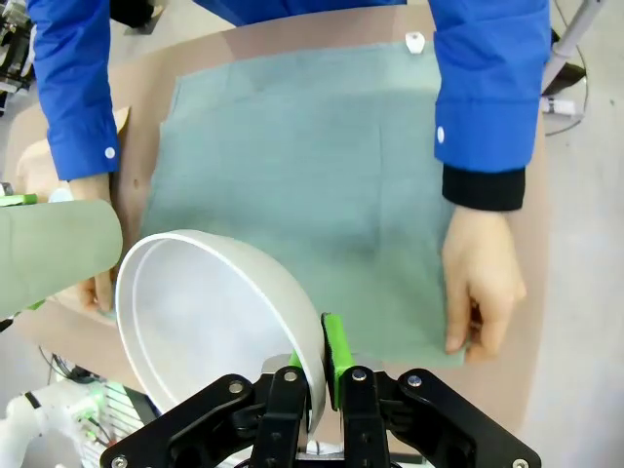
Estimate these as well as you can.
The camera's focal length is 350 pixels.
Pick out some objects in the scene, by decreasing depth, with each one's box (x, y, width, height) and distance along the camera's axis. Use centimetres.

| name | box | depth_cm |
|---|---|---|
| small white plastic object | [540, 97, 37, 21] | 105.6 |
| green cloth placemat | [142, 44, 321, 322] | 42.3 |
| small white plastic object | [406, 31, 20, 24] | 39.1 |
| small white plastic object | [115, 230, 211, 202] | 19.2 |

